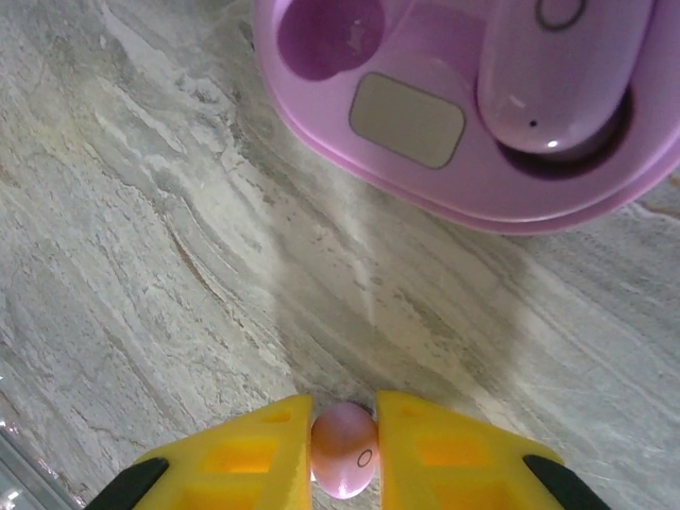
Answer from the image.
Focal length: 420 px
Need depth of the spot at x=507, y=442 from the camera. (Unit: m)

Around 0.067 meters.

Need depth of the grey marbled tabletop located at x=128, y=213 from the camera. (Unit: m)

Around 0.119 meters.

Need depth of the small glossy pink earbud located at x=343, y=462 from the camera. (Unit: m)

Around 0.086 meters.

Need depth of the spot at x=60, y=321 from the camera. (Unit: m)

Around 0.160 meters.

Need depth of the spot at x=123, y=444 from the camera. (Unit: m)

Around 0.165 meters.

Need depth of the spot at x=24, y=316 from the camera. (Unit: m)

Around 0.174 meters.

